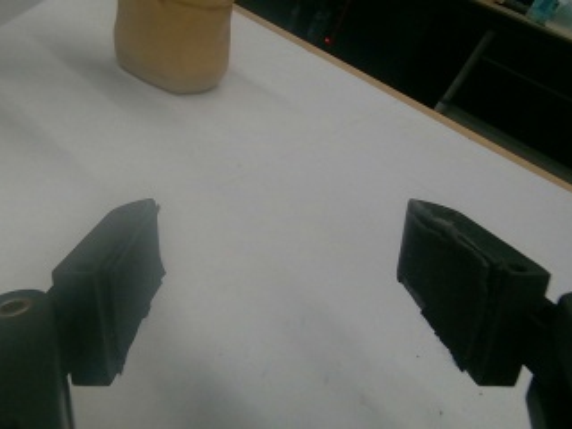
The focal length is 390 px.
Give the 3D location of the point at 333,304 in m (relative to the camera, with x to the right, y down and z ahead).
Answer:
(0.020, 0.039, 0.172)

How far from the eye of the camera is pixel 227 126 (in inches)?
10.18

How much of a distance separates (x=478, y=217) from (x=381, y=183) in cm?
7.1

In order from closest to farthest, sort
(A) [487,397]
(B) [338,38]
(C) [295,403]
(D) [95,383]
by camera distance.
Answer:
1. (D) [95,383]
2. (C) [295,403]
3. (A) [487,397]
4. (B) [338,38]

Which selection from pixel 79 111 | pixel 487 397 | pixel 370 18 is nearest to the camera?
pixel 487 397

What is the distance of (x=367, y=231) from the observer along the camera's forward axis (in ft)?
0.731

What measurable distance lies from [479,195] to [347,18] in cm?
167.5

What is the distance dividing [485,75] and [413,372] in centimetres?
159.1

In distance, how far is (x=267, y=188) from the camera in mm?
220

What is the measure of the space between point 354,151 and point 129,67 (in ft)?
0.568

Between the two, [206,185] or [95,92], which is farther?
[95,92]

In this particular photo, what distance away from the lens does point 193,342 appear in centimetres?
13.5

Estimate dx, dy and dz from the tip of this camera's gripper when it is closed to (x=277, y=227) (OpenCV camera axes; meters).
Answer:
(-0.003, 0.000, 0.085)

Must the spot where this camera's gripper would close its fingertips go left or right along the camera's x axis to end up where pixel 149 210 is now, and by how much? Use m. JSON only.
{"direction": "left", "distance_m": 0.031}

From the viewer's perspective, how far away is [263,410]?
127 mm

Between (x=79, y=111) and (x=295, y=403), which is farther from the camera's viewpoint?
(x=79, y=111)

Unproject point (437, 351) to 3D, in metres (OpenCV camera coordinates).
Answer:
(0.064, 0.059, 0.173)

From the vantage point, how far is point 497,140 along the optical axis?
5.127 feet

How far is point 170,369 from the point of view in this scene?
0.125 meters

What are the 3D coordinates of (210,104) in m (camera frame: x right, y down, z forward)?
(-0.055, -0.079, 0.273)

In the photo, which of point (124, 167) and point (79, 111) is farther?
point (79, 111)

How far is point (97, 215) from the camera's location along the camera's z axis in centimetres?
16.1

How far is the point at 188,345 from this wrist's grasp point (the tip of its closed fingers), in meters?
0.055

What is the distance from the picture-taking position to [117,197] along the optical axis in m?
0.174

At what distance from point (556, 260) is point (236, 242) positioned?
22.0 cm

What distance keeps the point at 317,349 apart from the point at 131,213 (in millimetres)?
96

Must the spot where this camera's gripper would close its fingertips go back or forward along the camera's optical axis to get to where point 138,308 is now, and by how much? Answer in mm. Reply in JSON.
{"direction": "back", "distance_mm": 29}
